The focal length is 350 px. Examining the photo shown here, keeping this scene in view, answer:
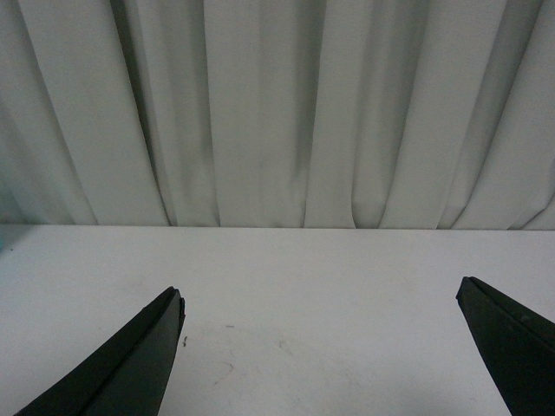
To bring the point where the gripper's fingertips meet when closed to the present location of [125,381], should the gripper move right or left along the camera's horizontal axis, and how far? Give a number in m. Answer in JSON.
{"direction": "left", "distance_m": 0.041}

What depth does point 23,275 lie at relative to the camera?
49.8 centimetres

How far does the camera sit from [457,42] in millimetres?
393

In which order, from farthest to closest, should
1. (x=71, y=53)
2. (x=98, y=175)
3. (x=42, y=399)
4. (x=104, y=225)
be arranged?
(x=104, y=225) → (x=98, y=175) → (x=71, y=53) → (x=42, y=399)

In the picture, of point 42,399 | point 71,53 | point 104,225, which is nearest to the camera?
point 42,399

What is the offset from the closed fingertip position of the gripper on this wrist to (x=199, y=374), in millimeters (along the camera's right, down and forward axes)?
(-91, 149, 261)

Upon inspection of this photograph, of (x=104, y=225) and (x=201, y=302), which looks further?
(x=104, y=225)

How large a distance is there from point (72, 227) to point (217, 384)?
1.367 ft

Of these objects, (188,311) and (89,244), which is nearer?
(188,311)

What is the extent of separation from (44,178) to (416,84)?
575 mm

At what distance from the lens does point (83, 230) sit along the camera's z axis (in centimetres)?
59.3

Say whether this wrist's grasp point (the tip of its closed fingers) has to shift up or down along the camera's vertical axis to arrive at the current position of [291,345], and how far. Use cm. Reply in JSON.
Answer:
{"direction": "down", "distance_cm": 12.9}

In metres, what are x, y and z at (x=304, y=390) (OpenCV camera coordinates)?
(0.027, 0.179, 0.345)

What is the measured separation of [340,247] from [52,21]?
0.484 meters

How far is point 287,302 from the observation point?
0.450 metres

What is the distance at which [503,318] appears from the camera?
78 millimetres

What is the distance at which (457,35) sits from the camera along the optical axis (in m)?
0.389

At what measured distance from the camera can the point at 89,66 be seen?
43.4 cm

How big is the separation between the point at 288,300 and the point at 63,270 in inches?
13.18

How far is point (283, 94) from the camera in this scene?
0.450m

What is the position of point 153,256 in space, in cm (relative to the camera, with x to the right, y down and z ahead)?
(-19.2, 6.8, 53.1)

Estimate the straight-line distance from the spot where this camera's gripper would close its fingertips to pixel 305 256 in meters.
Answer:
0.432

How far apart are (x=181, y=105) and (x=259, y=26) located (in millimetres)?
147

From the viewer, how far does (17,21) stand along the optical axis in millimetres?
422

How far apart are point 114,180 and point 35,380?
291 mm

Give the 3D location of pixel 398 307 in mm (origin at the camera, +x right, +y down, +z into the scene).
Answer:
(154, 122, 439)

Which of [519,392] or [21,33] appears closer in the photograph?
[519,392]
